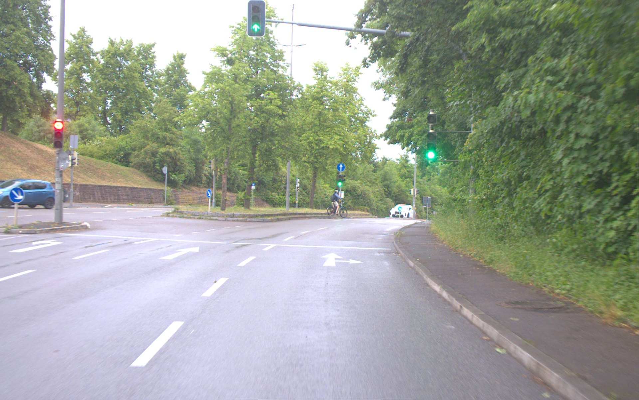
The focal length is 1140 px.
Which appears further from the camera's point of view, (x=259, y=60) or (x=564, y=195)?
(x=259, y=60)

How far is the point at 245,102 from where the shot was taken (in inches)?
2136

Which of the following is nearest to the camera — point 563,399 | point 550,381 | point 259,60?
point 563,399

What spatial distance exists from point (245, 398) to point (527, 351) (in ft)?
9.89

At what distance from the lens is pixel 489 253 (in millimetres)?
23988

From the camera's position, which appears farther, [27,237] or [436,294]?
[27,237]

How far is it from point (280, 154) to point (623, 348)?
5079 centimetres

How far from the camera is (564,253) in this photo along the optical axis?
18984 millimetres

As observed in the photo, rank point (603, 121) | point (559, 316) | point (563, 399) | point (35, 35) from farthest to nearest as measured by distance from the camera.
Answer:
point (35, 35) → point (603, 121) → point (559, 316) → point (563, 399)

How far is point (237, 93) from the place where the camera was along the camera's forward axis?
54269mm

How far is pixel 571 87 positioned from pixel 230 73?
40.1 meters

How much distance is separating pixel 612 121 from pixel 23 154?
62183mm

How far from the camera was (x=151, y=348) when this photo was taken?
10.6m

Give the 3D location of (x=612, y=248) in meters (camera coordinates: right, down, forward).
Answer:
(3.95, 0.70, 15.28)

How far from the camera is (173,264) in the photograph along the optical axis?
20.8 m

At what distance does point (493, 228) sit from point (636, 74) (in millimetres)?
15573

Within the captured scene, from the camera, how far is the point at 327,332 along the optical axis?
1200cm

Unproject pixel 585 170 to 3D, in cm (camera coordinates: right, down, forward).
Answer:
(382, -37, 1624)

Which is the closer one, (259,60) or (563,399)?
(563,399)

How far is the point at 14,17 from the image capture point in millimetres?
76466

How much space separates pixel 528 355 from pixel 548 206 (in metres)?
9.95

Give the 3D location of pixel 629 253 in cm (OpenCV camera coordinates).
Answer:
(414, 75, 1514)

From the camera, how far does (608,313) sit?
12.6 m
